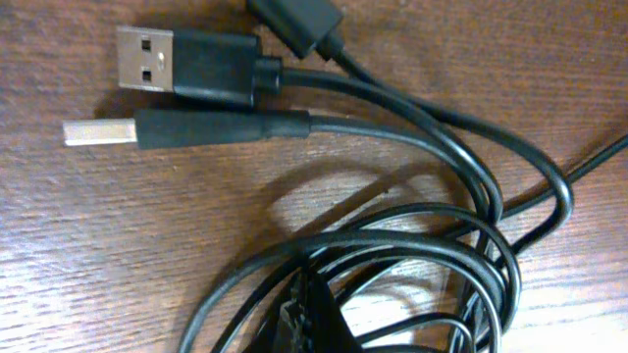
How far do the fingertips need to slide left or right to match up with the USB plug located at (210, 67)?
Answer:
2.1 cm left
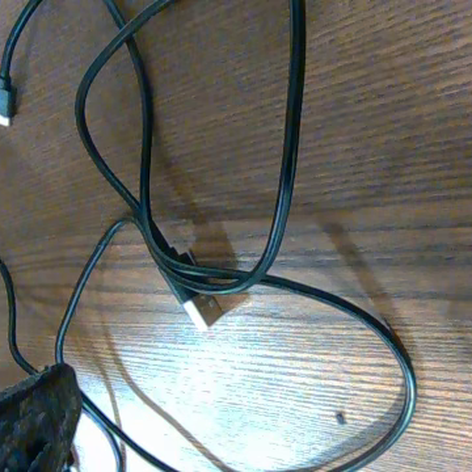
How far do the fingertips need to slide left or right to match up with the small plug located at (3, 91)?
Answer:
13.4 cm left
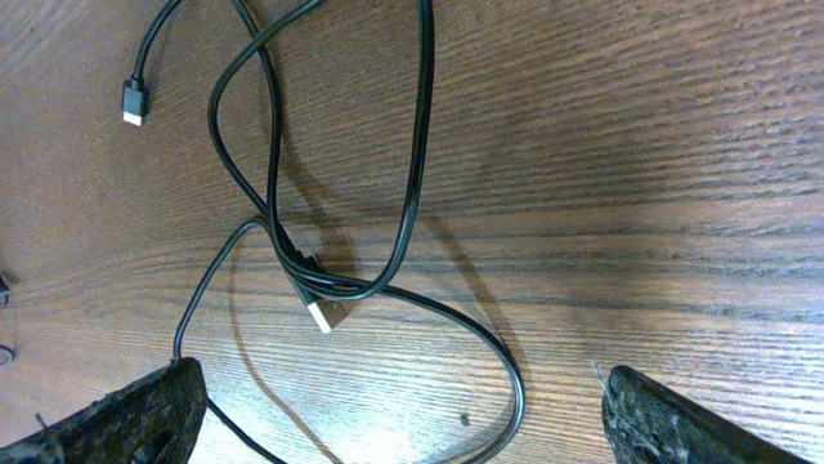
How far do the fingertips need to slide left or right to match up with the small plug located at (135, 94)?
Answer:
13.3 cm left
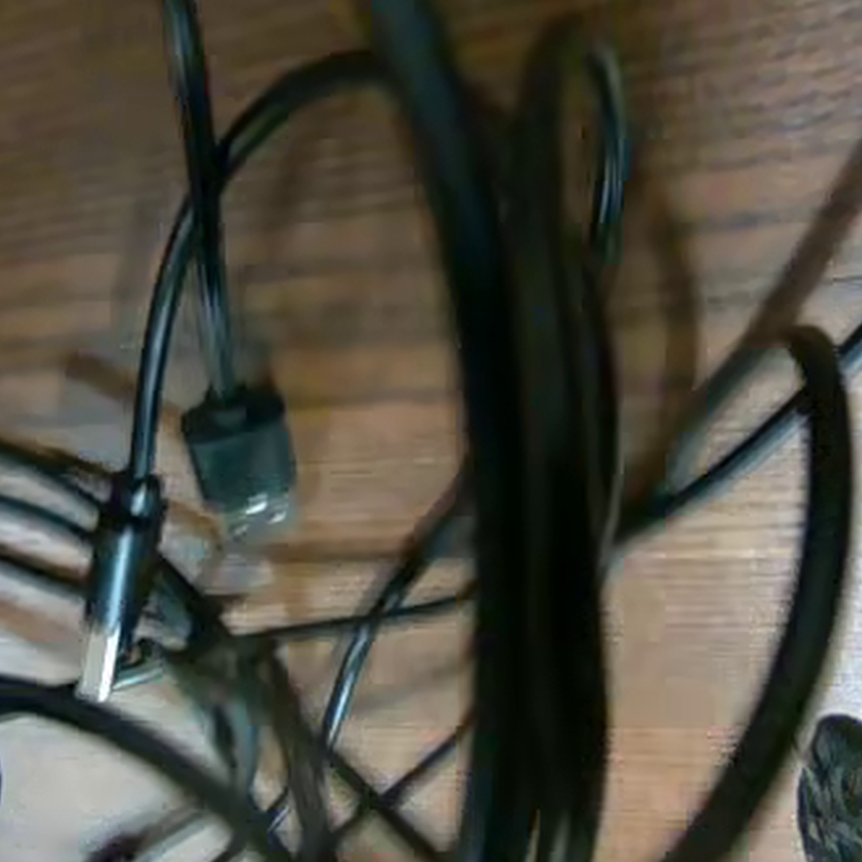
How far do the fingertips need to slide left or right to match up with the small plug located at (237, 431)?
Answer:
2.5 cm left
